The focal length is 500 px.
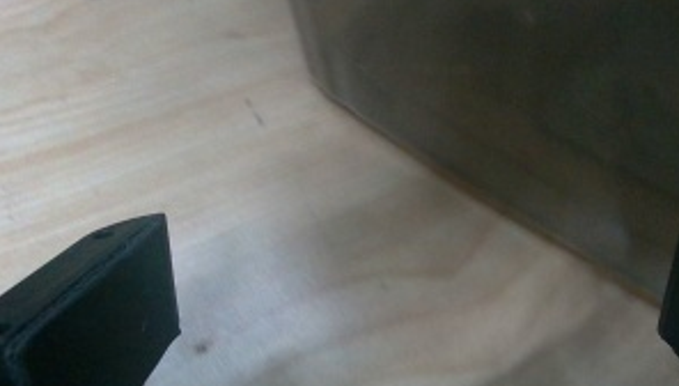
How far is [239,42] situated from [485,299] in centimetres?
11.9

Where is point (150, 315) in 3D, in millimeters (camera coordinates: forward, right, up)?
(79, -29, -19)

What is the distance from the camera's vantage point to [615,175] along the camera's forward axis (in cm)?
9.1

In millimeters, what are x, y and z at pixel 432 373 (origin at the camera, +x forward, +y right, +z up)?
(118, 23, -44)

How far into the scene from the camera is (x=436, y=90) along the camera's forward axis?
0.360ft

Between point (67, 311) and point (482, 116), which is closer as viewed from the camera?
point (67, 311)

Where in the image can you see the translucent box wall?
(572, 116)

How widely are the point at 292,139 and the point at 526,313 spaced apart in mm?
84

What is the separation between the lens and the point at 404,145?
150 mm

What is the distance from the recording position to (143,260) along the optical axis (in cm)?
7.7

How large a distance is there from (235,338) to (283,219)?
35 mm

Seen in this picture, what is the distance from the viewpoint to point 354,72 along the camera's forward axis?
0.440 feet

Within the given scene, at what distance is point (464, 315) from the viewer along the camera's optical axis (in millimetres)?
124

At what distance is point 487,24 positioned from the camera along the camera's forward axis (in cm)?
8.7

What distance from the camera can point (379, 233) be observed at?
0.450ft

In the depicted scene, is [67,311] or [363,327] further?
[363,327]

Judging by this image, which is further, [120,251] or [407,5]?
[407,5]

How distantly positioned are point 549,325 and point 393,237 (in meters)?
0.046
